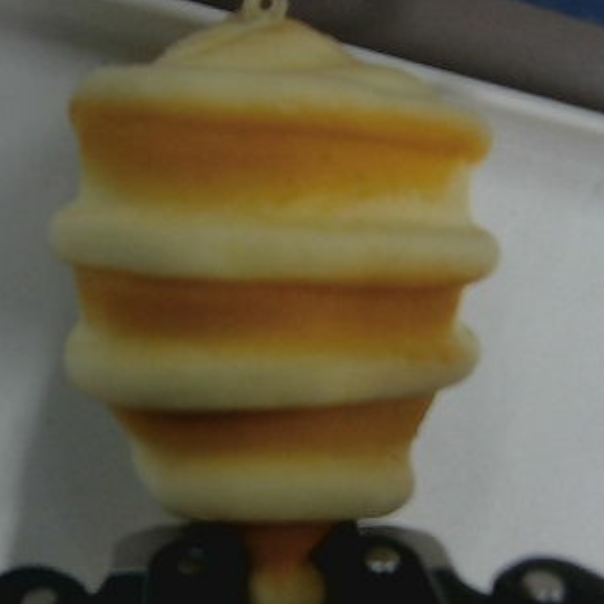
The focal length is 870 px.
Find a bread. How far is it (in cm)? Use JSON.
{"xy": [272, 290], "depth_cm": 10.7}
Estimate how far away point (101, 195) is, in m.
0.115
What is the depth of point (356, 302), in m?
0.109
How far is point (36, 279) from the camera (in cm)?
16.2
